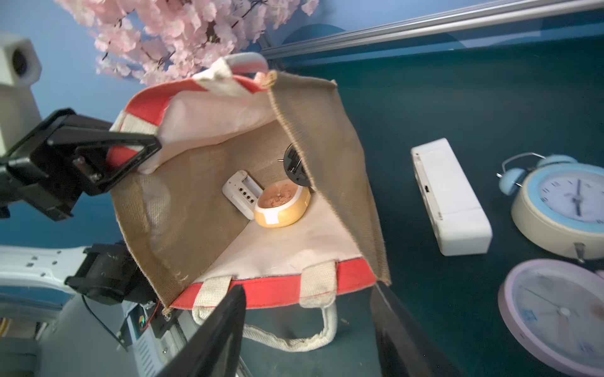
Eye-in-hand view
Operator: From the camera's view, which way, left or right, would the white square clock at x=242, y=192 need to slide to meet the gripper?
Robot: right
Operator: Gripper's leading side when heading for the white square clock at x=242, y=192, camera view: left or right?
Robot: left
